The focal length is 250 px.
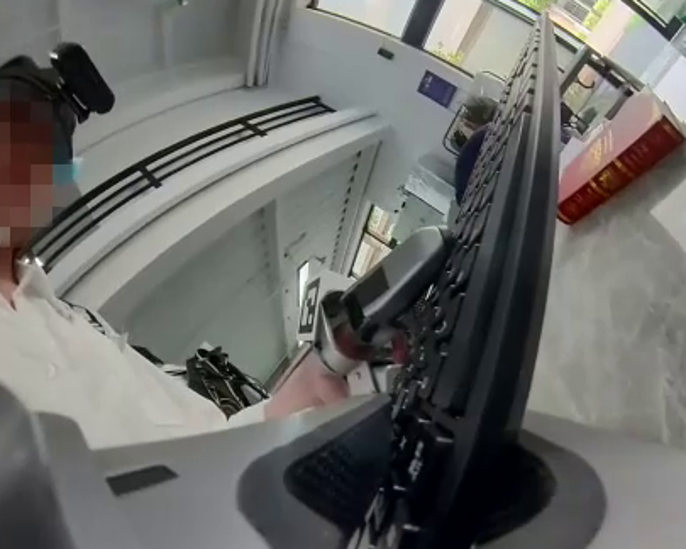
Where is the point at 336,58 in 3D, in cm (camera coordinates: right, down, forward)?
(-25.0, -265.9, 271.0)

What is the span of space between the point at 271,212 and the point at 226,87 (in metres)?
2.002

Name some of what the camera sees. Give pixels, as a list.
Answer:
- keyboard (495, 270)

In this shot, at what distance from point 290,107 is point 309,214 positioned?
166.6 cm

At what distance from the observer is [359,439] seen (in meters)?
0.087

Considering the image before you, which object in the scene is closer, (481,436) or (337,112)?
(481,436)

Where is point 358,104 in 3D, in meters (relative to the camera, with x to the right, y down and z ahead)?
(0.088, -2.158, 2.958)

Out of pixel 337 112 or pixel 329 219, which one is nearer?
pixel 337 112

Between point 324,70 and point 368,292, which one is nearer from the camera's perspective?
point 368,292

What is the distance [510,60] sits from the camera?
1.874 m

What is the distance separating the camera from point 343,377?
222mm

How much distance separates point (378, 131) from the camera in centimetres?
306.0

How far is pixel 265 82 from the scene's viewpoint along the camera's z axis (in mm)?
3258

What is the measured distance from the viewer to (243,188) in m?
2.522

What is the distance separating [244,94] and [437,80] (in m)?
2.700

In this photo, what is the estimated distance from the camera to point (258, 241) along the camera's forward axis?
3.489 meters

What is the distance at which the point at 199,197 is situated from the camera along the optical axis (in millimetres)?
2351
